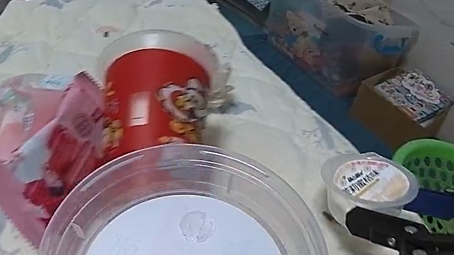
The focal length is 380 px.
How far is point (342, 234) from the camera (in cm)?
25.7
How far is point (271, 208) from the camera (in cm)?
12.1
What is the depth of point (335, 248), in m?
0.25
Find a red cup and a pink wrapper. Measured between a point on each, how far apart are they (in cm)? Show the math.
Red cup: at (158, 74), depth ≈ 22.5 cm
Pink wrapper: at (44, 132), depth ≈ 21.1 cm
Gap in the image plane ≈ 7.6 cm
Depth gap = 22.5 - 21.1 = 1.4 cm
Distance = √(gap in the image plane² + depth gap²) = √(7.6² + 1.4²) = 7.7 cm
